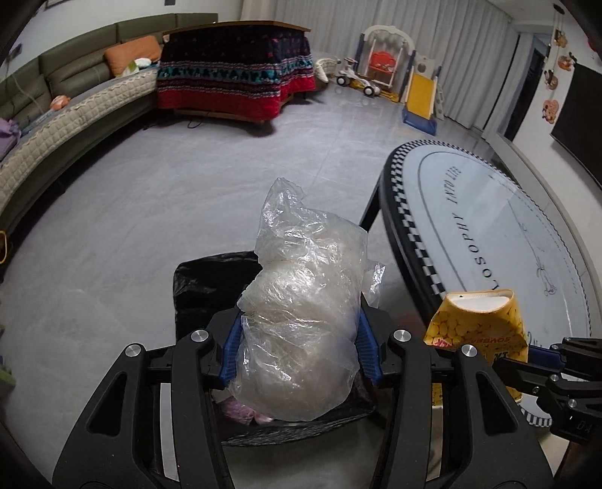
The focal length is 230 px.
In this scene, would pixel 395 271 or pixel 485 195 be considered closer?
pixel 485 195

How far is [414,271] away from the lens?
237 mm

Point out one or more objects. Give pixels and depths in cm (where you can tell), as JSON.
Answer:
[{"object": "toy slide", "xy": [418, 90], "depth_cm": 205.8}, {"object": "blanket-covered table", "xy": [237, 75], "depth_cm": 99.4}, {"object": "curved sofa", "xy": [57, 124]}, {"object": "round white table", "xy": [489, 226], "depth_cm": 32.7}, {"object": "black trash bag", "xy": [203, 286], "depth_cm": 43.3}, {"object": "crumpled clear plastic bag", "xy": [305, 309]}]

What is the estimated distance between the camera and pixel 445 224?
0.976 feet

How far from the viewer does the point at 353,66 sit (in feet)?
7.774

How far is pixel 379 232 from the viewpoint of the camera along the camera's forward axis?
88.8 centimetres

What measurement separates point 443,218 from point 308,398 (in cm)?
32.6

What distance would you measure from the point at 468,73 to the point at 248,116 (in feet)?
11.213

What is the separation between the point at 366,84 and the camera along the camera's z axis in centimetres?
226.6

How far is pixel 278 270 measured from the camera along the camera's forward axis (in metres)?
0.099

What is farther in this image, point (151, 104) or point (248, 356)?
point (151, 104)

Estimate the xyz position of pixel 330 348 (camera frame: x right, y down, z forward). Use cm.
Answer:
(1.1, 4.3, 8.5)

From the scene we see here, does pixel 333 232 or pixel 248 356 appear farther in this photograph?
pixel 333 232

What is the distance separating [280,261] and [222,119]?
154.5 cm

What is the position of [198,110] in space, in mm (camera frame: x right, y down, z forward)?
(-677, -838, 1225)

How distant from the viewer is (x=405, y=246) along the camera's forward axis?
257 mm

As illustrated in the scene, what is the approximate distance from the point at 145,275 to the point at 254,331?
699 millimetres

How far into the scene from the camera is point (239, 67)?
958 millimetres
